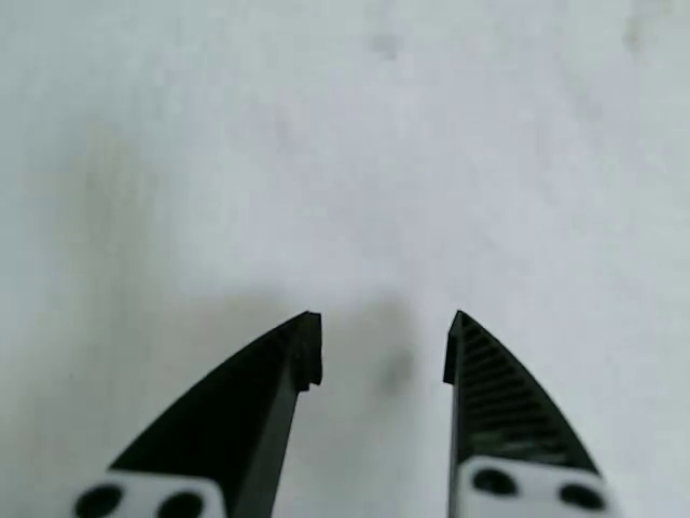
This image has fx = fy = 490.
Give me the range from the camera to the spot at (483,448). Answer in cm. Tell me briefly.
Relative to the camera, the spot at (483,448) sits at a depth of 8.4 centimeters.
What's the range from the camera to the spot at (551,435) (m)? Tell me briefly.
In camera coordinates, the spot at (551,435) has a depth of 0.086 meters.
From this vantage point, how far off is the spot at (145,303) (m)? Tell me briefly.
From where the picture was taken, the spot at (145,303) is about 0.152 meters away.
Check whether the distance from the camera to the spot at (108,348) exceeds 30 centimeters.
No.
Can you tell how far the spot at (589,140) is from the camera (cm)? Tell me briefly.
From where the picture was taken, the spot at (589,140) is about 14.3 centimeters away.
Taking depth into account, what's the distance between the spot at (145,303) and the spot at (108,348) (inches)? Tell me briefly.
Between the spot at (145,303) and the spot at (108,348), the distance is 0.7 inches.
